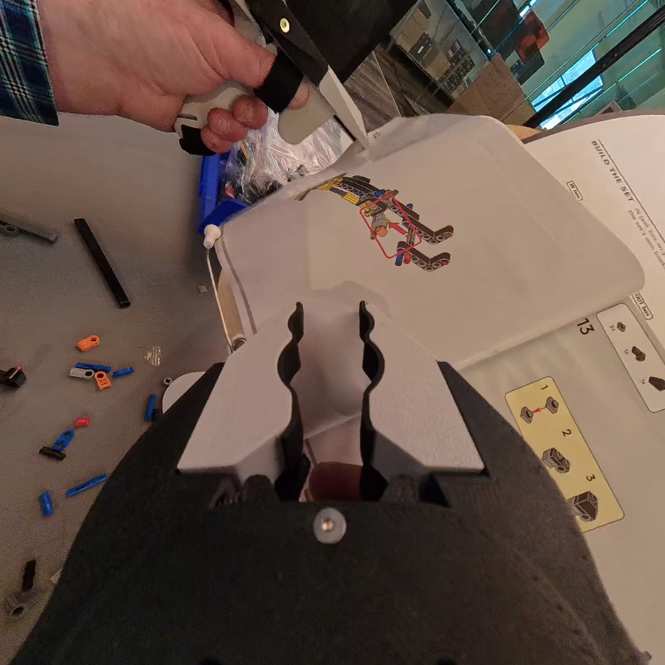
Estimate the distance from the camera to the point at column 295, row 159. Measure in centimeters.
31.6 centimetres
Is it the case that the point at column 518, row 161 is closer to the camera than the point at column 61, row 549?
Yep
distance camera the point at column 133, row 126
Measure in centimeters.
36.9 centimetres
